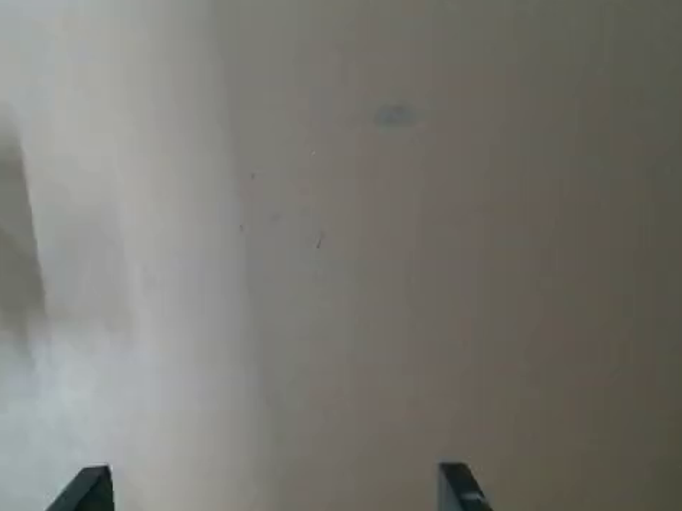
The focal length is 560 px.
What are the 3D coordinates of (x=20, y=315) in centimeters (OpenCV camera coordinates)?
(-36.4, 6.8, 61.2)

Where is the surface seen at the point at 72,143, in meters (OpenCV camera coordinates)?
(-0.291, -0.122, 0.593)

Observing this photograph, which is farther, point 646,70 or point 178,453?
point 178,453

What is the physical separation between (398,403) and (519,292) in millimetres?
176

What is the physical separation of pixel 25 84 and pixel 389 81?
390 millimetres

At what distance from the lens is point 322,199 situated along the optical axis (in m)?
0.592

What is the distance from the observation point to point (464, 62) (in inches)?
22.67

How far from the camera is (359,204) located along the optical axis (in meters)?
0.592

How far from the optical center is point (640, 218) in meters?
0.587

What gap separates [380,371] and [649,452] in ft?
0.990

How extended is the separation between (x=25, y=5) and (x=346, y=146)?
373 millimetres

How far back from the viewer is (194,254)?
1.971 feet

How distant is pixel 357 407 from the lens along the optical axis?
613 mm

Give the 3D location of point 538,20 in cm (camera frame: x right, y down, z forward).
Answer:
(19.5, -23.3, 57.1)

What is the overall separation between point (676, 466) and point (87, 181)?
0.709 metres

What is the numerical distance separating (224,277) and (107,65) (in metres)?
0.257

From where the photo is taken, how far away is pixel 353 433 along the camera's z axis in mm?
616

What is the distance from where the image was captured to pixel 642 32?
57.0 cm

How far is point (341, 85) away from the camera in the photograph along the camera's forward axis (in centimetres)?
58.0

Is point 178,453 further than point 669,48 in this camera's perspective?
Yes

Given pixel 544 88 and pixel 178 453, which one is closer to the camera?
pixel 544 88
